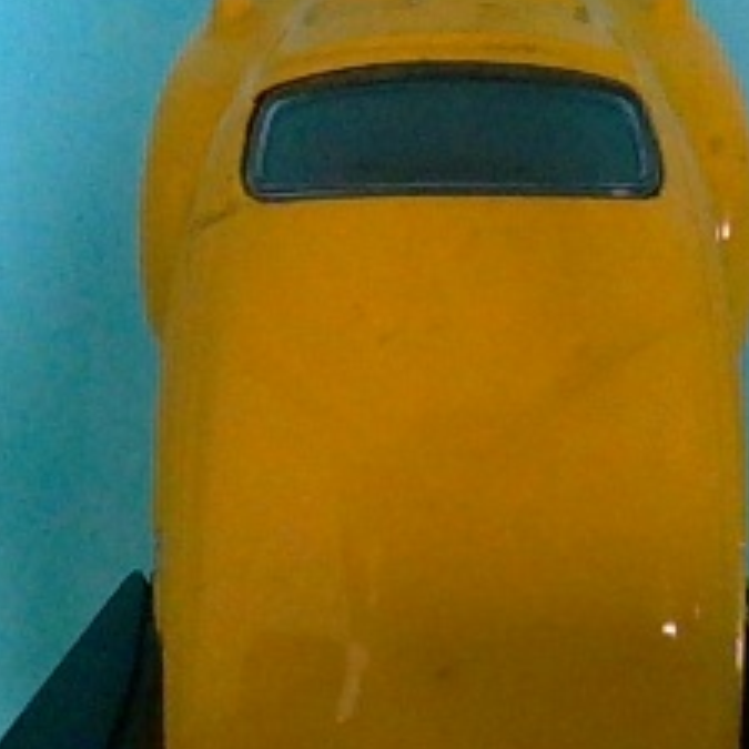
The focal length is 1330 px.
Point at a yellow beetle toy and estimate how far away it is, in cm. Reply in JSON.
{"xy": [451, 491], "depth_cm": 7.7}
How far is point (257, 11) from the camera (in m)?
0.097
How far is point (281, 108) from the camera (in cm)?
8.6
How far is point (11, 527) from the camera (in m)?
0.152
